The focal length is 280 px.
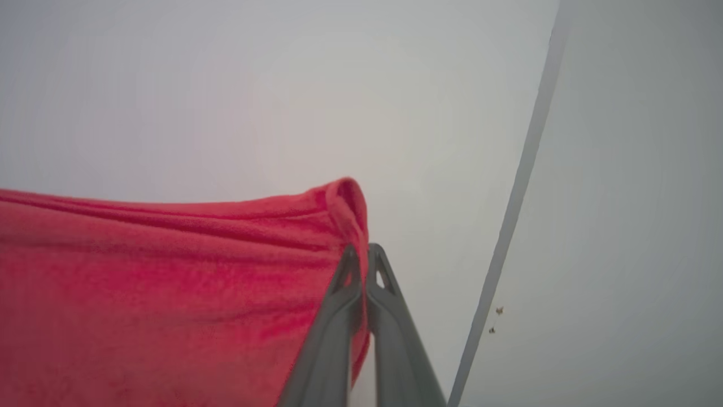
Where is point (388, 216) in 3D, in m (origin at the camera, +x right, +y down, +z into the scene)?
(0.043, 0.019, 0.421)

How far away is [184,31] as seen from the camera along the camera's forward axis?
34.6 centimetres

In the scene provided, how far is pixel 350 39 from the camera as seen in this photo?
0.364 m

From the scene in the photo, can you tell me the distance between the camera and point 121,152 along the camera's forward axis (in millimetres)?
368

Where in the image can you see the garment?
(169, 282)

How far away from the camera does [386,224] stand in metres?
0.423

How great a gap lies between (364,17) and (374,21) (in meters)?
0.014

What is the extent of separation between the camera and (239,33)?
35.3cm

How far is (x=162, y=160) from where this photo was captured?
1.230 ft

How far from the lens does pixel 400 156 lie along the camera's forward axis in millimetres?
414

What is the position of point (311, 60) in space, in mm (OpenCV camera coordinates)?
(-64, -190, 368)

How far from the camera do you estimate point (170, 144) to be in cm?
37.5
